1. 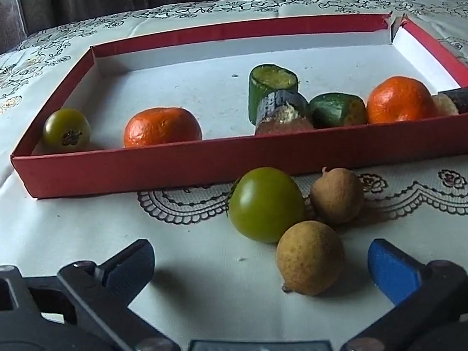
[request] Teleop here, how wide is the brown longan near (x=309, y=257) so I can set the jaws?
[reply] About 2.8 centimeters
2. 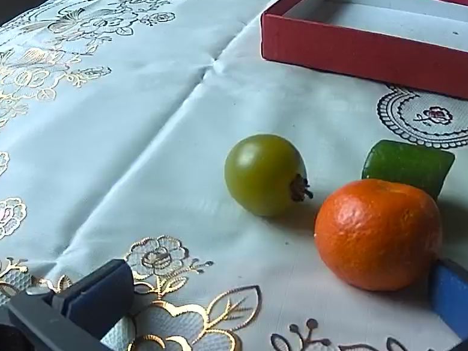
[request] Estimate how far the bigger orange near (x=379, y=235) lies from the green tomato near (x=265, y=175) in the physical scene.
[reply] About 5.5 centimeters
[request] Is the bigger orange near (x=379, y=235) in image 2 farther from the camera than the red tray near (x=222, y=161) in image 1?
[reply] Nope
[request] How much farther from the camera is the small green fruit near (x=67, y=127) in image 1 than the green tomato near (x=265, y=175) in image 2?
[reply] 3.7 centimeters
